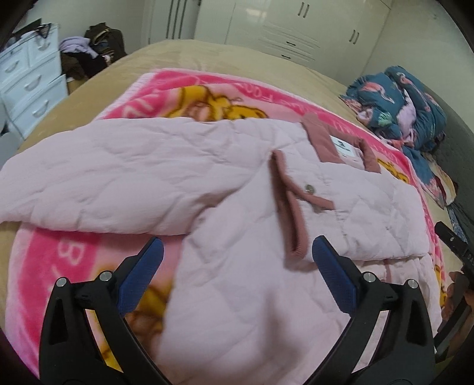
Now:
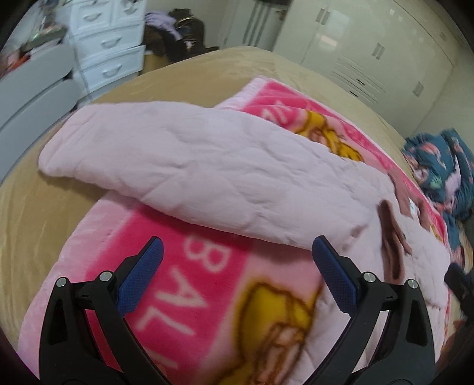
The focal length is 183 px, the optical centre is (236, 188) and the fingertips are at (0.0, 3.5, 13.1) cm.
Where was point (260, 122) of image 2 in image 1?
[110, 122]
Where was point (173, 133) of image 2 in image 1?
[44, 164]
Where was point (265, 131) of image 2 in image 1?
[111, 130]
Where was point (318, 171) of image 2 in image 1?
[162, 149]
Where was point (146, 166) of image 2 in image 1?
[27, 197]
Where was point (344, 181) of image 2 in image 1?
[204, 147]
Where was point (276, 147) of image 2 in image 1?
[115, 142]
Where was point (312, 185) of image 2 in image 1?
[149, 166]
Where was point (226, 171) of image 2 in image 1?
[65, 182]
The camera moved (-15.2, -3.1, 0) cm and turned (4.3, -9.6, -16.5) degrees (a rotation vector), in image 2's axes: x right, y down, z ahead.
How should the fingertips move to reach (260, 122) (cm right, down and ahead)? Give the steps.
Match in image 1: (110, 122)
Lens distortion: too large to triangulate
Estimated depth: about 24.8 cm
Right of the camera: about 3.4 cm
Down from the camera: about -9.5 cm
Offset = (right, down, depth) - fingertips = (3.4, -9.5, 24.8) - (0.0, 3.5, 13.1) = (3.4, -13.0, 11.7) cm
If I closed now, would that point be between the fingertips? no
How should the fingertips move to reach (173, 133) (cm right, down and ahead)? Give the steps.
Match in image 1: (44, 164)
Lens distortion: too large to triangulate
Estimated depth: about 18.6 cm
Right of the camera: about -6.9 cm
Down from the camera: about -6.1 cm
Offset = (right, down, depth) - fingertips = (-6.9, -6.1, 18.6) - (0.0, 3.5, 13.1) = (-6.9, -9.6, 5.5) cm
If I closed now, would that point be between the fingertips? no
